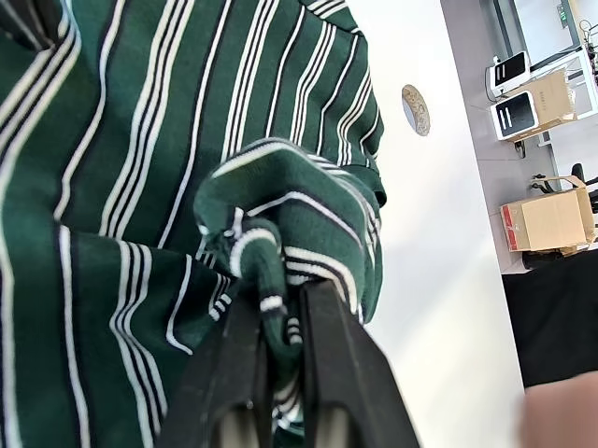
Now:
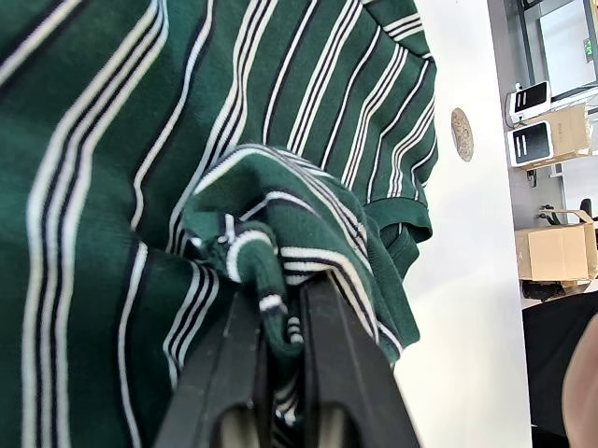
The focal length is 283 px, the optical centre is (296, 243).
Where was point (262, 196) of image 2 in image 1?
moved
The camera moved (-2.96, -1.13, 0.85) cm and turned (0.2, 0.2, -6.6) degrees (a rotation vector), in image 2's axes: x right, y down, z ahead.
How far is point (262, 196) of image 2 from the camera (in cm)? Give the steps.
In image 1: it moved, so can't triangulate
Depth ≈ 8.2 cm
